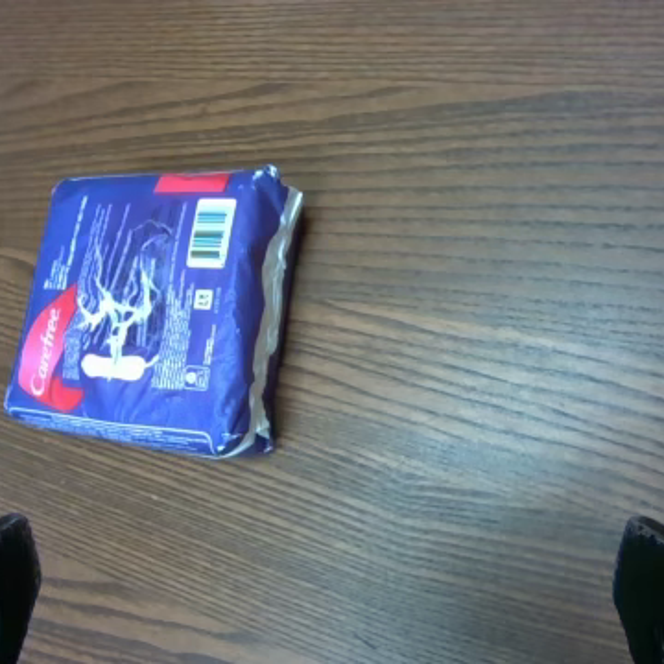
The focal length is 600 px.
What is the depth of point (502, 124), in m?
0.29
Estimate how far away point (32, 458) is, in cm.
34.0
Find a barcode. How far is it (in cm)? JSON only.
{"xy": [214, 209], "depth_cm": 26.7}
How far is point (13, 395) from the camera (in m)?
0.28
